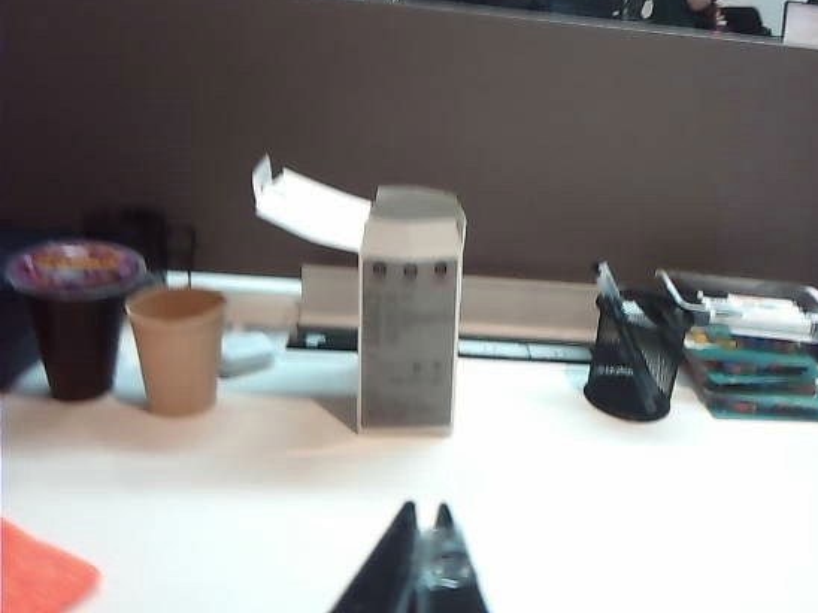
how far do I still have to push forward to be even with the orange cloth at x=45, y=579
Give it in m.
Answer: Around 0.182 m forward.
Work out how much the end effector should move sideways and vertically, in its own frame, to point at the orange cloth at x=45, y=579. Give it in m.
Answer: It's 0.248 m left and 0.270 m down.
